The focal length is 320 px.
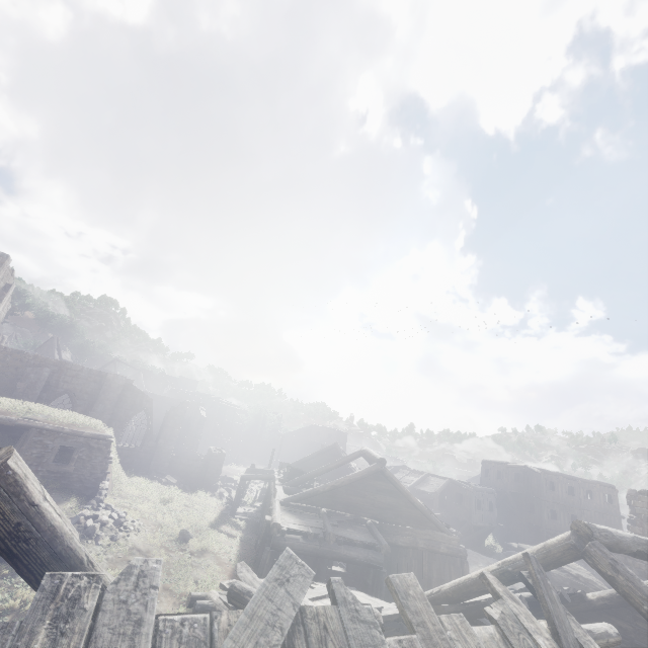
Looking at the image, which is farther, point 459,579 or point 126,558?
point 126,558

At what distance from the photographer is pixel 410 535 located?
15328 mm

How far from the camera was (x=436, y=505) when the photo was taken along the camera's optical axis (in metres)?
30.2

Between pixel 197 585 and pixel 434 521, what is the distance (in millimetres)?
10843

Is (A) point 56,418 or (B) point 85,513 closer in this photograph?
(B) point 85,513

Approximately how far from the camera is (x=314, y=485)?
67.5ft

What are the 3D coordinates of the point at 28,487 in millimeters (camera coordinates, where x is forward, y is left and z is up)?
(2736, 2493, -1381)

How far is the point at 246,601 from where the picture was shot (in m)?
7.18

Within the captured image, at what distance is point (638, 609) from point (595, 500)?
134ft

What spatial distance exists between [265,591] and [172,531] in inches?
679

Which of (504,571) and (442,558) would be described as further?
(442,558)

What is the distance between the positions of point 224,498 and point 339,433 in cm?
3977

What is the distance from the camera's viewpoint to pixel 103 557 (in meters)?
12.8

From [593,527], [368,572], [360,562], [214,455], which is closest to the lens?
[593,527]

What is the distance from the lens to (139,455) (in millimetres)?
25828

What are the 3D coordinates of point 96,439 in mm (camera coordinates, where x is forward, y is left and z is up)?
(17625, 12365, -6306)

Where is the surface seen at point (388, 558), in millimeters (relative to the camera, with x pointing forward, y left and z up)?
(14836, -2944, -10733)

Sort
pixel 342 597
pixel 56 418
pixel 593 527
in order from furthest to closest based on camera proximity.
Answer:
pixel 56 418 → pixel 593 527 → pixel 342 597

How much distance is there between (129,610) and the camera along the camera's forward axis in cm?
234

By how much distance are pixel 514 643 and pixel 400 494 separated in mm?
13425

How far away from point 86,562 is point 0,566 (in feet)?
41.9

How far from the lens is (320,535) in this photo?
1287 centimetres

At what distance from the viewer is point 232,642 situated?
2.36m
